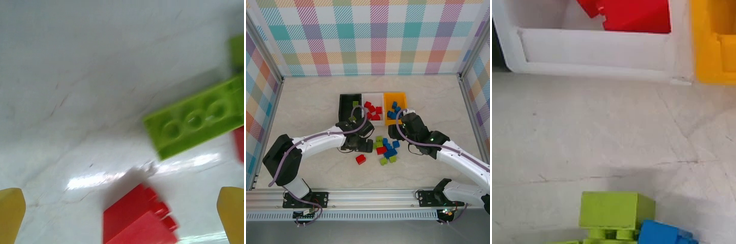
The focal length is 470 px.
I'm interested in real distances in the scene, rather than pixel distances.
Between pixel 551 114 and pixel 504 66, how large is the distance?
0.139 ft

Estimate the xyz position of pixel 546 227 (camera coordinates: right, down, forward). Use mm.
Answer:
(-39, 63, 295)

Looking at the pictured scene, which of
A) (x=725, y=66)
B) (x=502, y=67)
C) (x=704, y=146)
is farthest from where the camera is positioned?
(x=502, y=67)

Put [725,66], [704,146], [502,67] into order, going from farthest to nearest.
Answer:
1. [502,67]
2. [704,146]
3. [725,66]

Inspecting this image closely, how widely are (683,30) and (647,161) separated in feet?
0.278

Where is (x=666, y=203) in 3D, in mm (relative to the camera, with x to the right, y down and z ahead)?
(31, 47, 271)

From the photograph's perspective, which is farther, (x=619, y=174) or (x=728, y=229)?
(x=619, y=174)

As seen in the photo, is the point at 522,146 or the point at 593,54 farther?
the point at 522,146

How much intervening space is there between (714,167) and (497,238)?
0.142 m

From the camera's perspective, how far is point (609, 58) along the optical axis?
271 mm

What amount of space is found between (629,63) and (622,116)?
4.4 cm

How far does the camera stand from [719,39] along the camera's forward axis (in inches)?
9.34

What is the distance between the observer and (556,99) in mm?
321

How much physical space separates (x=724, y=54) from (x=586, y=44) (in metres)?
0.081

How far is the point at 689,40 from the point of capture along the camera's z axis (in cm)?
24.0

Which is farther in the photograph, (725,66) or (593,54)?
(593,54)

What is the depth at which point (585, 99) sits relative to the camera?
0.313 metres

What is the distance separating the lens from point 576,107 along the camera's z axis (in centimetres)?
31.3

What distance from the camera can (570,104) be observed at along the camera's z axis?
1.036ft

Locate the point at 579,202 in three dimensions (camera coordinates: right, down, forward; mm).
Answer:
(-20, 48, 292)

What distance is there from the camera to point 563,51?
0.923ft

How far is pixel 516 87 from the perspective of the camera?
0.337 m

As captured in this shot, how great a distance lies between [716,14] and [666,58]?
0.115ft
